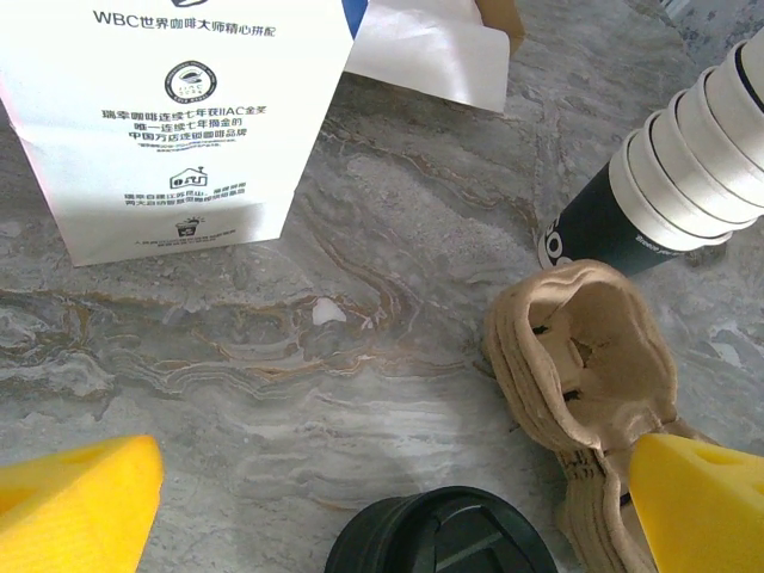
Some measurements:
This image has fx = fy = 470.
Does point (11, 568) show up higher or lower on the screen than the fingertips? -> lower
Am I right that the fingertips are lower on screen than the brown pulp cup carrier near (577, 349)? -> yes
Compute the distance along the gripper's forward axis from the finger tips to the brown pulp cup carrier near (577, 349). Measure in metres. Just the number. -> 0.198
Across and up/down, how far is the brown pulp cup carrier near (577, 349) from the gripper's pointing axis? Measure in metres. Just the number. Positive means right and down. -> (0.124, 0.101)
